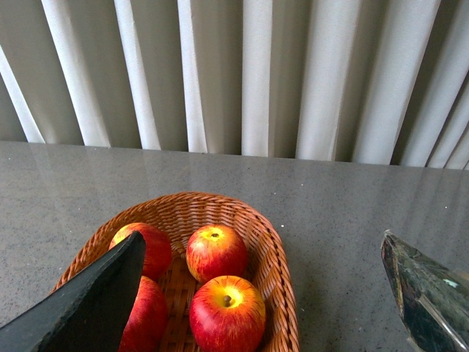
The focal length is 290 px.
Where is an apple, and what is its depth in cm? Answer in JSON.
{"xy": [227, 309], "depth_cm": 25.4}
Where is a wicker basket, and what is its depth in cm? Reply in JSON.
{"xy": [179, 213], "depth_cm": 42.6}
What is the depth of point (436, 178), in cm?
60.6
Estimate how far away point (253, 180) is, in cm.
59.8
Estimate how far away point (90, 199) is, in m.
0.544
